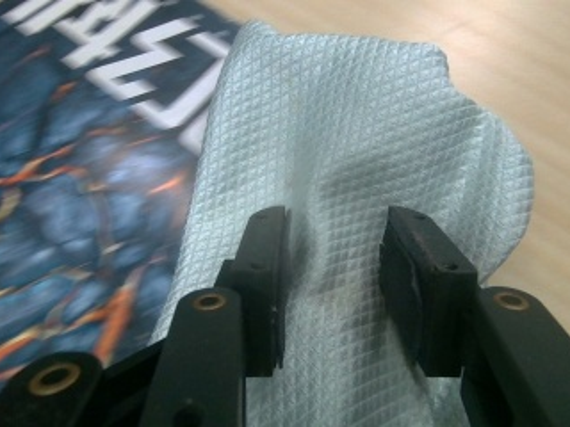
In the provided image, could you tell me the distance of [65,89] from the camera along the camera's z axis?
139 mm

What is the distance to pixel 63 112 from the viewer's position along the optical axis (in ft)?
0.442

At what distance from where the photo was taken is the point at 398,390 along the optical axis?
0.280 ft

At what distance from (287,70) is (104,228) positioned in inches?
2.81

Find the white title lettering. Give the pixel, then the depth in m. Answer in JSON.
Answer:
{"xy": [102, 34], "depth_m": 0.150}

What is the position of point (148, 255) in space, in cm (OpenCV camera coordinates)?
(-4.0, 1.2, 11.5)

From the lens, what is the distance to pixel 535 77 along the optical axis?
0.161 metres

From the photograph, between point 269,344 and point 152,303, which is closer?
point 269,344

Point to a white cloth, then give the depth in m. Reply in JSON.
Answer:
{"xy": [351, 177], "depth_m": 0.099}

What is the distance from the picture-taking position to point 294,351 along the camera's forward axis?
0.087 meters

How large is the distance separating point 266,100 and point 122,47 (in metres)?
0.077

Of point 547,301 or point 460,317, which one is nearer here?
point 460,317

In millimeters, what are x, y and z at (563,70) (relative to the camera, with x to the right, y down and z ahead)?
(122, -63, 163)

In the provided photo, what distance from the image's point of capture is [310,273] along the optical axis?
94 millimetres

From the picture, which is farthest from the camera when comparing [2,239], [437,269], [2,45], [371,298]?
[2,45]

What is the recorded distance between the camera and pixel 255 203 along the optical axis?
0.332ft

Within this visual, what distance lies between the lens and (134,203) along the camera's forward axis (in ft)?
0.400

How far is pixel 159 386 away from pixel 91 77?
0.421 feet

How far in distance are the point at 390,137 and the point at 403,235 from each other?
0.096 feet
